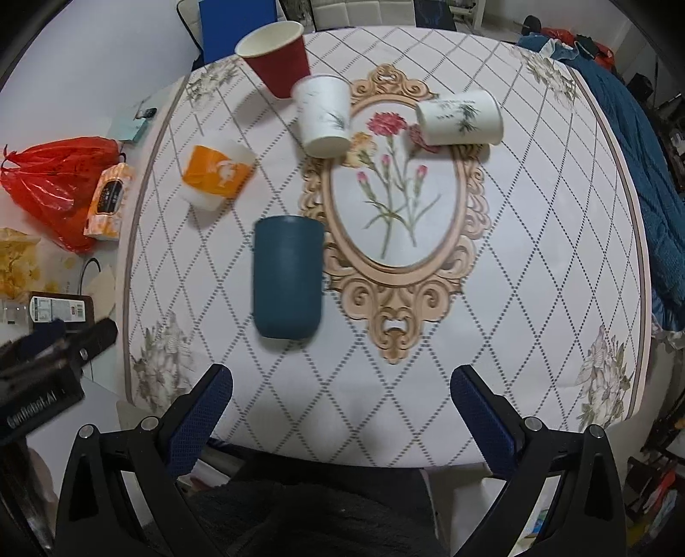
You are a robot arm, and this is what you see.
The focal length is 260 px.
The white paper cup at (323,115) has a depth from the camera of 226 millimetres.
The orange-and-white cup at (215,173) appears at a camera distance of 244 millimetres.
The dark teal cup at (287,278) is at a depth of 218 millimetres.
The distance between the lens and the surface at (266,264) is 222 millimetres.
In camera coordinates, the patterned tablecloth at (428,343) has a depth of 247 millimetres.
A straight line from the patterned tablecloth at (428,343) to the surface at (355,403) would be 97 millimetres long.
